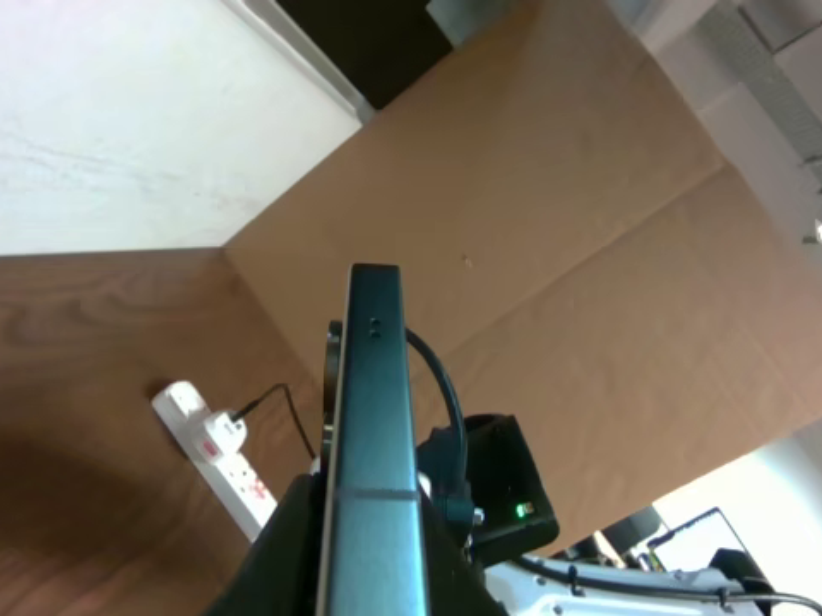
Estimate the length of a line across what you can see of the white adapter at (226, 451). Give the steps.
Actual size ≈ 6.2 cm
Endpoints: (199, 472), (243, 440)
Apparent size = √((243 - 199)² + (472 - 440)²) = 54 px
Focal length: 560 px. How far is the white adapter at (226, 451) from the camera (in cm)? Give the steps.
Distance = focal length · actual size / apparent size = 560 · 6.2 / 54 = 64.3 cm
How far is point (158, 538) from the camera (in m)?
0.536
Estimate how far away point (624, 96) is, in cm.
84.2
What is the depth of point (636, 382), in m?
0.894
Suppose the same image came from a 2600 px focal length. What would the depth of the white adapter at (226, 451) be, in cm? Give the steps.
Distance = focal length · actual size / apparent size = 2600 · 6.2 / 54 = 298.5 cm
